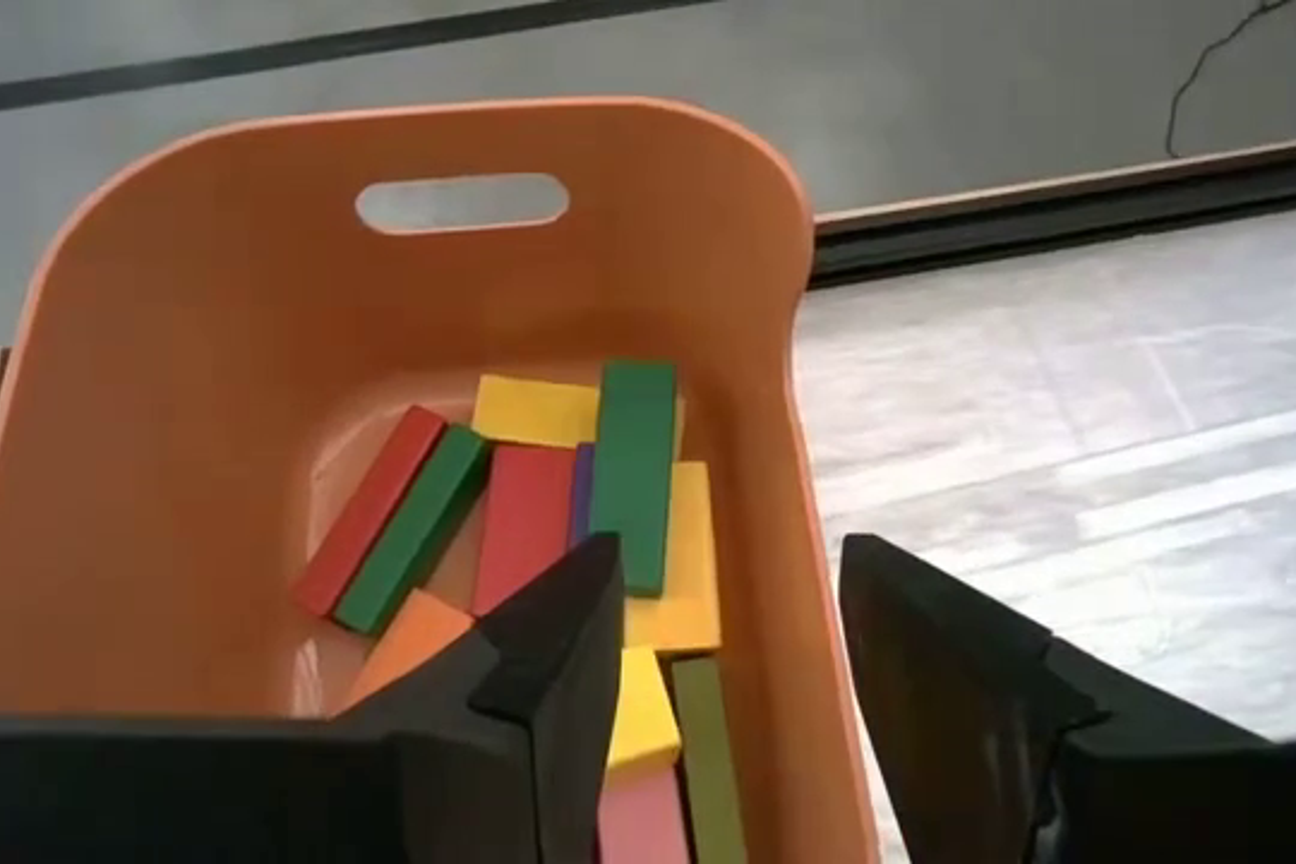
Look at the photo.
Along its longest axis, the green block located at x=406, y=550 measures 2.9 in.
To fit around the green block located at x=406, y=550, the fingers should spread 0.8 in.
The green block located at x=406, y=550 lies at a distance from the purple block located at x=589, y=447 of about 2.7 in.
